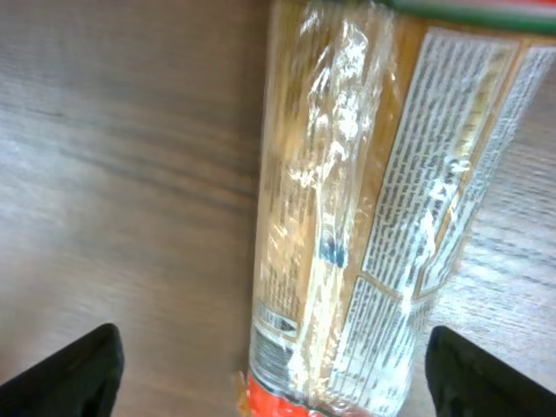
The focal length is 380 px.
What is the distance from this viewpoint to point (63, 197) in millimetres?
180

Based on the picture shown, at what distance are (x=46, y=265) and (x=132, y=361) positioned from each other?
0.289 ft

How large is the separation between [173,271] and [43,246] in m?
0.073

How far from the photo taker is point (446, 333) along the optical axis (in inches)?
3.42

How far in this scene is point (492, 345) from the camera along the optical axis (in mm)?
197

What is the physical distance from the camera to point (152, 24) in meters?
0.132

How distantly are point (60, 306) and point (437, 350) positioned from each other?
8.76 inches

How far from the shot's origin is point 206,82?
14.1 cm

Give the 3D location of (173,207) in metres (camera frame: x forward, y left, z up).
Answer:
(0.175, 0.049, 0.000)

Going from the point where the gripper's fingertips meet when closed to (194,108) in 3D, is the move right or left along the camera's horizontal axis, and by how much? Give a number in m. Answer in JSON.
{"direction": "left", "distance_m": 0.031}

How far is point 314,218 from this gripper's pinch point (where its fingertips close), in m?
0.045

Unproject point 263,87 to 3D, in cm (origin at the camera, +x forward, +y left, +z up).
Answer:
(13.9, 0.5, 4.5)

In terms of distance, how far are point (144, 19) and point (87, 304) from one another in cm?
16.9

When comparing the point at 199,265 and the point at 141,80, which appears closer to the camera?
the point at 141,80

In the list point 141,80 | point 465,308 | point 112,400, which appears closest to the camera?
point 112,400

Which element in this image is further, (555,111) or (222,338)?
(222,338)

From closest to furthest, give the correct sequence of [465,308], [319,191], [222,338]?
1. [319,191]
2. [465,308]
3. [222,338]

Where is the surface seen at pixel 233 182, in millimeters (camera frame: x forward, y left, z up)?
(163, 19, 11)

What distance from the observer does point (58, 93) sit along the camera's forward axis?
0.495 ft

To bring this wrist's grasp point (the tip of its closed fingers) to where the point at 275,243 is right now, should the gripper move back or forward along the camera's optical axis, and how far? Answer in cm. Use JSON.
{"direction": "forward", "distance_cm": 4.3}

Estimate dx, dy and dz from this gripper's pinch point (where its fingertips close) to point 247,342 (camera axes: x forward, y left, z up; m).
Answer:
(0.127, 0.017, -0.045)

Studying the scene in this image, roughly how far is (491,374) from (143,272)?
0.174 meters

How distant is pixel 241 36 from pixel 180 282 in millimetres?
129

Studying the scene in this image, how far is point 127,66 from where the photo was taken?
141mm

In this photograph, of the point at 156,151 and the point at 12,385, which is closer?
the point at 12,385

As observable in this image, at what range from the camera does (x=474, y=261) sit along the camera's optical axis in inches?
6.65

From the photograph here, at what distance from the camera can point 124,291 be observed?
0.695 ft
